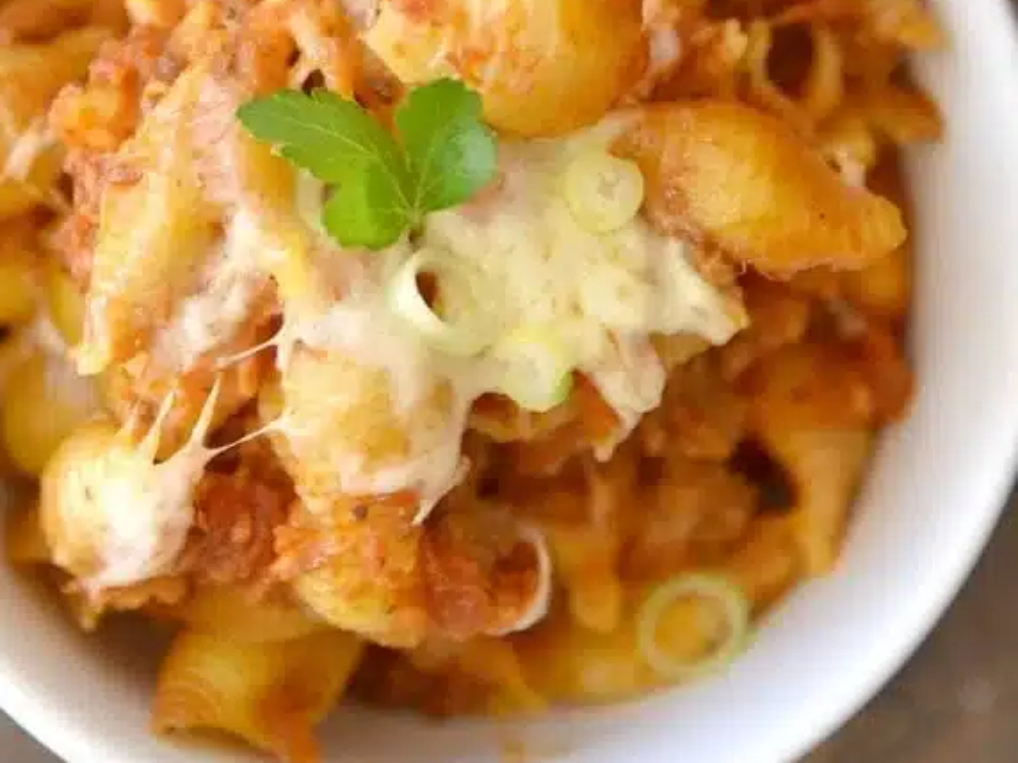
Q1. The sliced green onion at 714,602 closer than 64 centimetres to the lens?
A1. yep

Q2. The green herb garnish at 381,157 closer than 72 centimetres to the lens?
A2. yep

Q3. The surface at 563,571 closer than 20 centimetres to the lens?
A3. nope

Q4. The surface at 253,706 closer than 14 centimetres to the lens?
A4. nope

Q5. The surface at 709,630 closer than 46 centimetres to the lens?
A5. yep

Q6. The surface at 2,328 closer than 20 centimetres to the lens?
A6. nope

